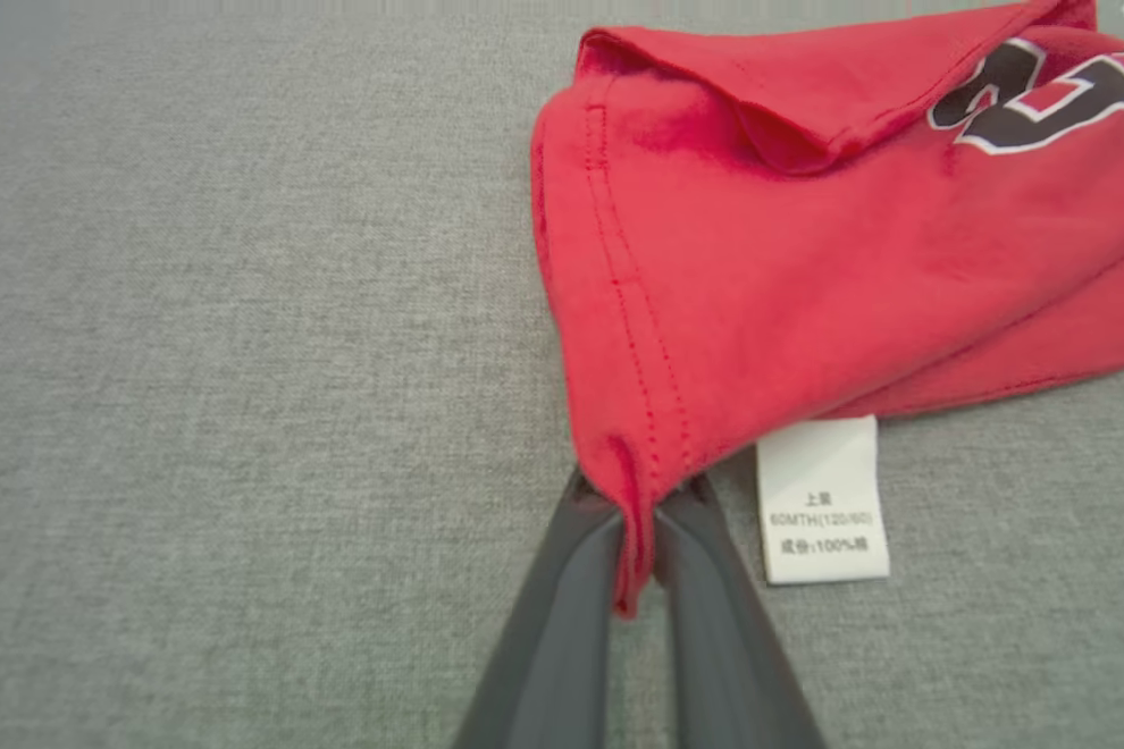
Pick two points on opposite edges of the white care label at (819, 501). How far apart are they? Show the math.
True size ~ 2.5 cm
Opposite edges: (757, 507), (879, 496)
Size in the image = sqrt((879 - 757)**2 + (507 - 496)**2) = 122 px
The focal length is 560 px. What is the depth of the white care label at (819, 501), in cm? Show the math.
Depth = focal length * true size / size in the image = 560 * 2.5 / 122 = 11.5 cm
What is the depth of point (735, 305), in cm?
12.2
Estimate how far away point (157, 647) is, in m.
0.092
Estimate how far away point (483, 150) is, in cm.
17.3
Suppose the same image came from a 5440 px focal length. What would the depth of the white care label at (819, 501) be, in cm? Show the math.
Depth = focal length * true size / size in the image = 5440 * 2.5 / 122 = 111.5 cm
